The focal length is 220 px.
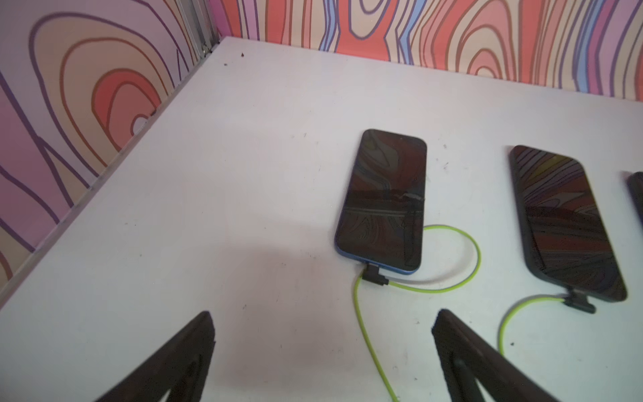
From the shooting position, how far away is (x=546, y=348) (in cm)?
16.0

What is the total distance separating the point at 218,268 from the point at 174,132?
16.6cm

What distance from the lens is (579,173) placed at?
241 millimetres

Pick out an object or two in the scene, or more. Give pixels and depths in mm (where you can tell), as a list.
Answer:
- small dark angled plug (373, 275): 175 mm
- thin yellow-green earphone cable (357, 306)
- bare white table (243, 175): 225 mm

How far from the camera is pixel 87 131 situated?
23.9 centimetres

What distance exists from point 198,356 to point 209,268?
0.335ft

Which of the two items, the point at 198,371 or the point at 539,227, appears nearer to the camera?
the point at 198,371

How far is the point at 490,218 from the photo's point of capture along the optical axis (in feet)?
0.707

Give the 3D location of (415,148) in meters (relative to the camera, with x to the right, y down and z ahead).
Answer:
(0.103, -0.051, 0.249)

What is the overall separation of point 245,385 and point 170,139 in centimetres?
23.5

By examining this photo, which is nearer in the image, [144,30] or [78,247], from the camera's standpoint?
[78,247]

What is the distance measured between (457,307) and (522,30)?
0.399 metres

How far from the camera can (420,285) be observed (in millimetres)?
180

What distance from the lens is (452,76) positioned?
347 millimetres

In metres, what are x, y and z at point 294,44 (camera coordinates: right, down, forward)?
(-0.050, -0.255, 0.400)

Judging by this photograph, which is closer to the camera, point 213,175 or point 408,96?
point 213,175

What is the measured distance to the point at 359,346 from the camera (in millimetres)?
155

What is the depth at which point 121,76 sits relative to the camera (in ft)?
0.883
